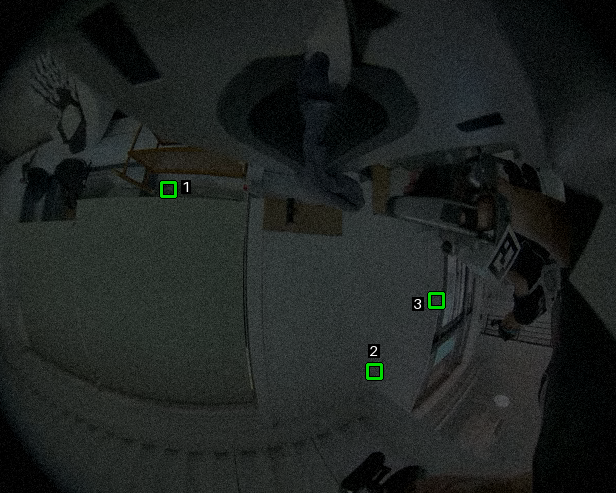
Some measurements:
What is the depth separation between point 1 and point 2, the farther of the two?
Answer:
About 20.5 cm
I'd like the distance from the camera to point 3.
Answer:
About 185.7 cm
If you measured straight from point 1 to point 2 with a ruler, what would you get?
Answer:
About 288.0 cm
